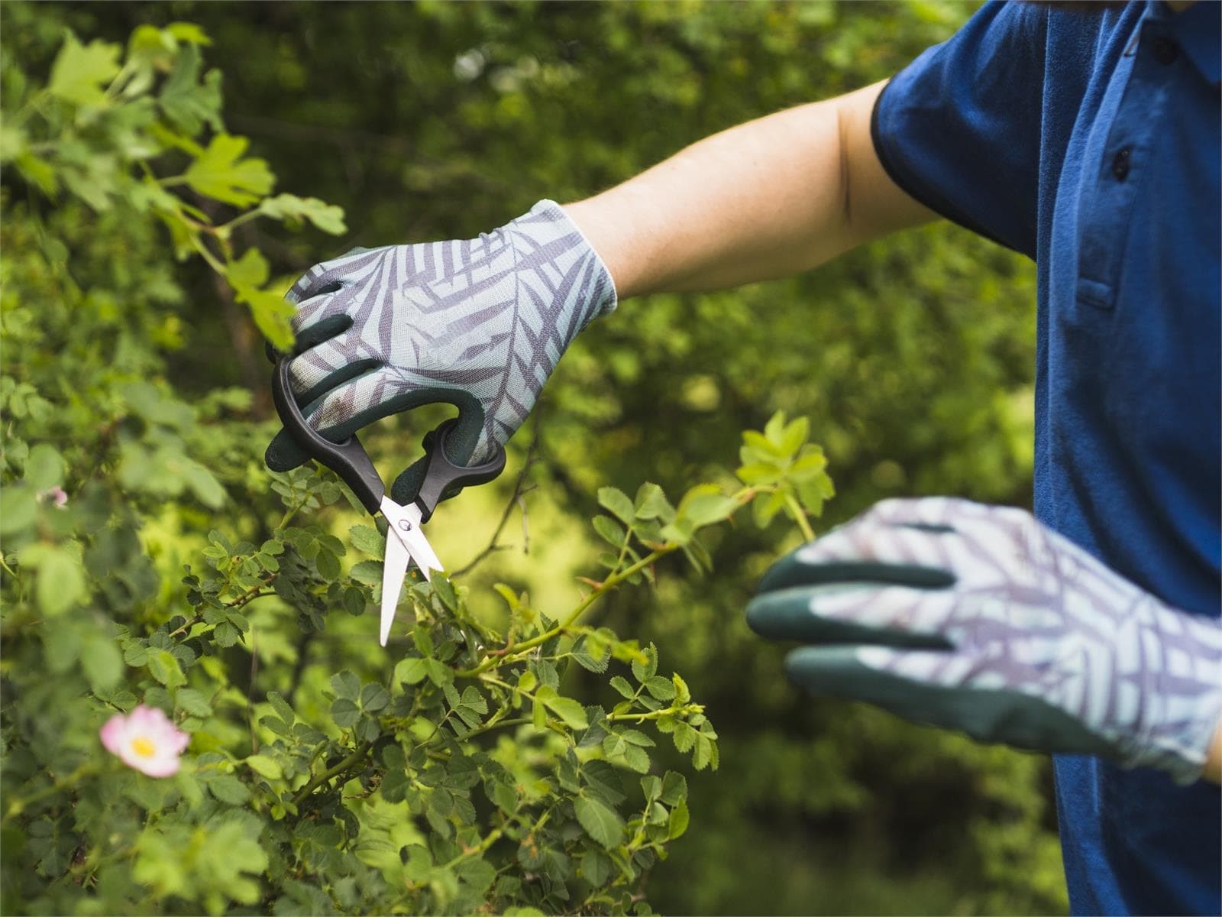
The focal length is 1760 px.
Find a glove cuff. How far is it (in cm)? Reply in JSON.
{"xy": [565, 266], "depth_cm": 105.4}
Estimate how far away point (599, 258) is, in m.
1.072
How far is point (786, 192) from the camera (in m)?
1.161
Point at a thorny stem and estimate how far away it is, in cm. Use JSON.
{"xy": [572, 615], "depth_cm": 87.0}
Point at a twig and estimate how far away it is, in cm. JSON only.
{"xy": [510, 507], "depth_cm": 109.0}
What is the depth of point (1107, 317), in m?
0.918
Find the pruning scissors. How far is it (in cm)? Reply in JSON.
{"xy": [374, 489], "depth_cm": 100.1}
